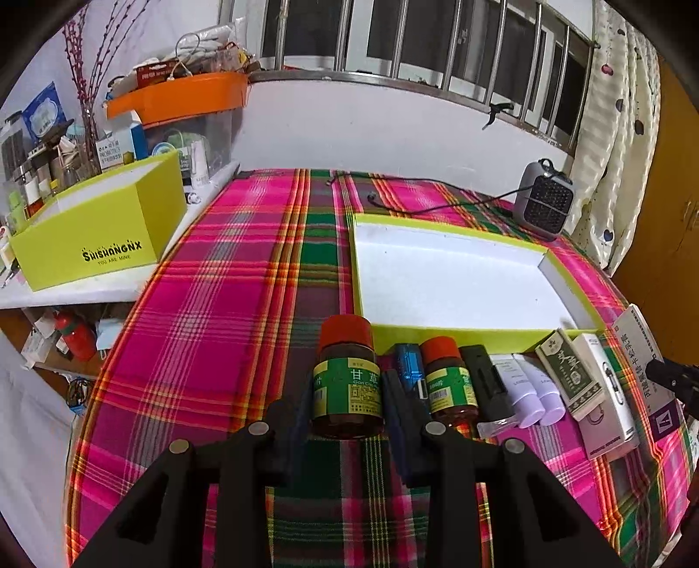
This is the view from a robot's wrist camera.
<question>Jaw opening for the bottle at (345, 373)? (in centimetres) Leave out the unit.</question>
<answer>2.7</answer>
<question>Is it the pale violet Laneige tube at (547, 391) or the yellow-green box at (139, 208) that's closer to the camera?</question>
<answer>pale violet Laneige tube</answer>
